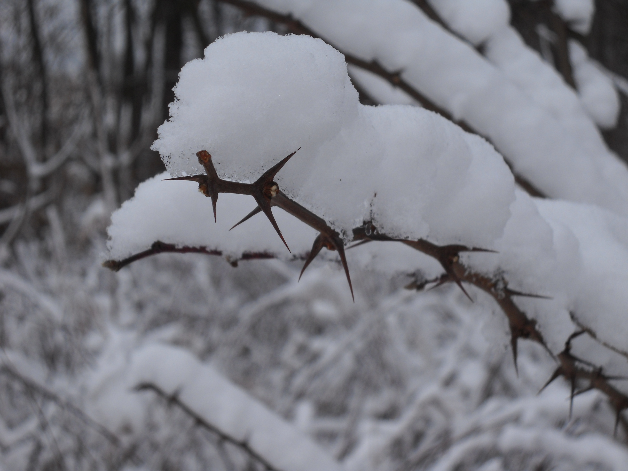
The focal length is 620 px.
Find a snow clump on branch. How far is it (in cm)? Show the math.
Location: (333, 143)
Endpoints: (177, 83), (509, 213)
Size in pixels = sqrt((509 - 177)**2 + (213 - 83)**2) = 357 px
True size ~ 11.2 cm
Depth = focal length * true size / size in pixels = 620 * 11.2 / 357 = 19.5 cm
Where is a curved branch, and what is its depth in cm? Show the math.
Location: (181, 250)
Endpoints: (102, 263), (296, 257)
Size in pixels = sqrt((296 - 102)**2 + (263 - 257)**2) = 194 px
True size ~ 7.0 cm
Depth = focal length * true size / size in pixels = 620 * 7.0 / 194 = 22.4 cm
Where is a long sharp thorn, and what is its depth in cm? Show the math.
Location: (344, 263)
Endpoints: (338, 238), (355, 301)
Size in pixels = sqrt((355 - 338)**2 + (301 - 238)**2) = 65 px
True size ~ 2.0 cm
Depth = focal length * true size / size in pixels = 620 * 2.0 / 65 = 19.1 cm
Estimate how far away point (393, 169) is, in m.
0.21
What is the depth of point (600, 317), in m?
0.26
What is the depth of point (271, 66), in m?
0.18
